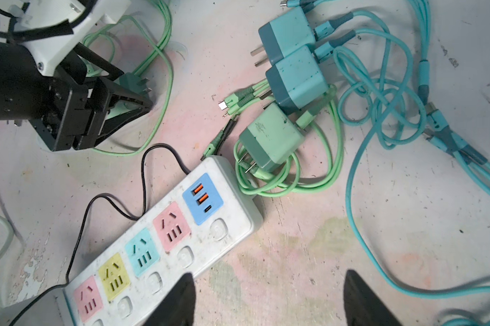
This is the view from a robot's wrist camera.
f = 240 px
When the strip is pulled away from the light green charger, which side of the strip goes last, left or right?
right

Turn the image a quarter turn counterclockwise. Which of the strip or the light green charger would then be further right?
the strip

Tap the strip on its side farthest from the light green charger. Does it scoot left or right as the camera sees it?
right

